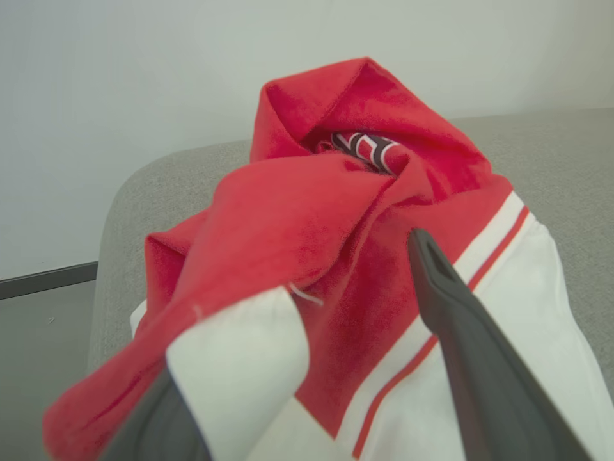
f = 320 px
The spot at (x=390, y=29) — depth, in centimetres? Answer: 42.6
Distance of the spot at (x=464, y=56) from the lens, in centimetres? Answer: 47.8
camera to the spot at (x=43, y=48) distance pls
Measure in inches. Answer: 14.1
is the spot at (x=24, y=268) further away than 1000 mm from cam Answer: no
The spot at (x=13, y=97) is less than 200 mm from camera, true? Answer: no
